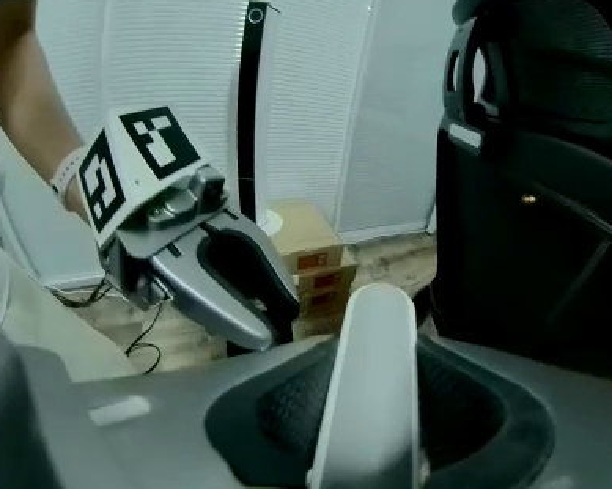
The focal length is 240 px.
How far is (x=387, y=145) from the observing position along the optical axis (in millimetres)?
1322

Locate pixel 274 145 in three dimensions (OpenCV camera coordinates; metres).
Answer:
(-0.170, -0.480, 1.138)

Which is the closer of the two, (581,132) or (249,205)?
(581,132)

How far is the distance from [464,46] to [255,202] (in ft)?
2.805

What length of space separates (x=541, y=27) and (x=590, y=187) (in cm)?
15.2

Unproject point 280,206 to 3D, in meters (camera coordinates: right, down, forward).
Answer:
(-0.134, -0.195, 1.262)

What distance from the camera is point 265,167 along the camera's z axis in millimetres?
887

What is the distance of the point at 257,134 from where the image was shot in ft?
2.555

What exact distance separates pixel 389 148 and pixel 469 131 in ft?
4.237

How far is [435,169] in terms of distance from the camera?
1.555 meters

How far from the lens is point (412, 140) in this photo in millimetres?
1348

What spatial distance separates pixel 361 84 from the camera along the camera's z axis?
41.32 inches

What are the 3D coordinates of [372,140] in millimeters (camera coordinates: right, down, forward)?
(366, -612, 1274)

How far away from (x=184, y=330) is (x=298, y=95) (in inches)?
47.46

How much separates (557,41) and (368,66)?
1.191 m

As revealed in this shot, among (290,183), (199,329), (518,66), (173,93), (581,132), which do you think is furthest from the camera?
(290,183)

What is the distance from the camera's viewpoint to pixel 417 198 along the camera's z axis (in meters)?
1.686

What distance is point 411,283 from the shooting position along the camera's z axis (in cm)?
135.1

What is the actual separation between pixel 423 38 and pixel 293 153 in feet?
3.319

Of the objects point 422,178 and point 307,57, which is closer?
point 307,57

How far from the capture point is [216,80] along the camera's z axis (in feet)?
2.909

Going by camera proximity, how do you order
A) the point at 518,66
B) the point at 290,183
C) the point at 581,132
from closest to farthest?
the point at 581,132 < the point at 518,66 < the point at 290,183
